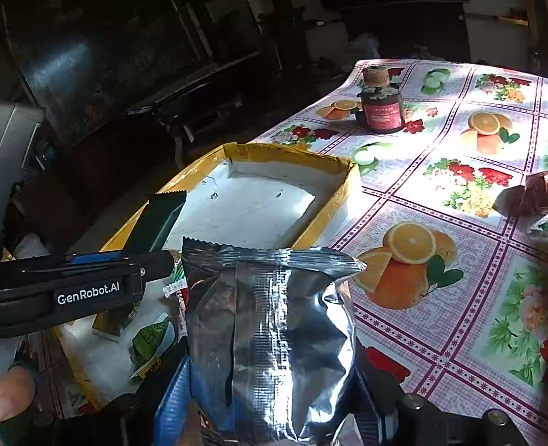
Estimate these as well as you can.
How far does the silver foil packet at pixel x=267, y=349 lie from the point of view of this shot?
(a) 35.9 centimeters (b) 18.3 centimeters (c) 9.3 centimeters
(c)
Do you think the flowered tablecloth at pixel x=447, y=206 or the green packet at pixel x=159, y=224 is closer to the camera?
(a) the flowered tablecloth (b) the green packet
(b)
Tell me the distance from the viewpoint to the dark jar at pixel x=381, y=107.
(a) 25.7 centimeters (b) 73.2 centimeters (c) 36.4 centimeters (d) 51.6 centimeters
(c)
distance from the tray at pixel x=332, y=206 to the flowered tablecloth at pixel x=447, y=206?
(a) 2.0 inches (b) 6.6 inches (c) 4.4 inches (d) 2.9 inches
(c)
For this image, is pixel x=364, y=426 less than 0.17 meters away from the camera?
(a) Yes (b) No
(a)
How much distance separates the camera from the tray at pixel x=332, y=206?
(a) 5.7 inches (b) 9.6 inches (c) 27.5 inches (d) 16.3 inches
(b)
